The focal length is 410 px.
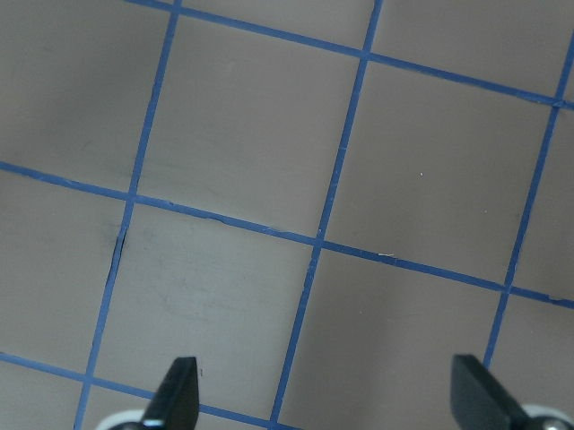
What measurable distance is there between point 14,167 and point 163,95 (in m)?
0.21

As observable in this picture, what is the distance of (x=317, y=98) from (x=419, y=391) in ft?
1.27

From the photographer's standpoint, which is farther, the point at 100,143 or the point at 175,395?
the point at 100,143

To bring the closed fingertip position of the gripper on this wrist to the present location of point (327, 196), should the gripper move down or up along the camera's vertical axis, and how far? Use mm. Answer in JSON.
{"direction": "up", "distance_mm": 80}

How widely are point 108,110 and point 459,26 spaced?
0.45m

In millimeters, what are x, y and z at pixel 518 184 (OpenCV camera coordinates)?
(282, -37, 512)

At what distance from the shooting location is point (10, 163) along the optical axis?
20.40 inches

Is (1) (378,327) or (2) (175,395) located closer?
(2) (175,395)

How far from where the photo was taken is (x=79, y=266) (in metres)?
0.52

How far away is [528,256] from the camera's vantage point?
1.687 feet

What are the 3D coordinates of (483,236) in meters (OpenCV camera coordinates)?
(0.239, 0.028, 0.514)

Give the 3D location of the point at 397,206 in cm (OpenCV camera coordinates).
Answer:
(13.2, -1.0, 51.4)

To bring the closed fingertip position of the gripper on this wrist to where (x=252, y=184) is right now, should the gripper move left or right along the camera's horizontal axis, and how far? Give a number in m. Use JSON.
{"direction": "left", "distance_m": 0.060}

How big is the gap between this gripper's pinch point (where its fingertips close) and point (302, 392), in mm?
397

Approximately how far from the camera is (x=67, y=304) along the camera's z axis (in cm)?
52.2

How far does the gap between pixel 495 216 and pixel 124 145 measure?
1.539 ft

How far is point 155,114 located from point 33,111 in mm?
153

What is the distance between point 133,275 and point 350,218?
0.28 meters

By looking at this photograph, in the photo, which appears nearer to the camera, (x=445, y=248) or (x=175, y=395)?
(x=175, y=395)

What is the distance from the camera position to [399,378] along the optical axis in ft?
1.70

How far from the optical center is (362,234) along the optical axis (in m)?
0.52

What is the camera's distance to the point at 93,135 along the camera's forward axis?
0.52m

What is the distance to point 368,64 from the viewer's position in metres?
0.51

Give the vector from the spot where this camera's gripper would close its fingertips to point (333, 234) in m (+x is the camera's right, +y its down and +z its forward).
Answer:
(0.041, -0.033, 0.356)

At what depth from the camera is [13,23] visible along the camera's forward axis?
0.51m
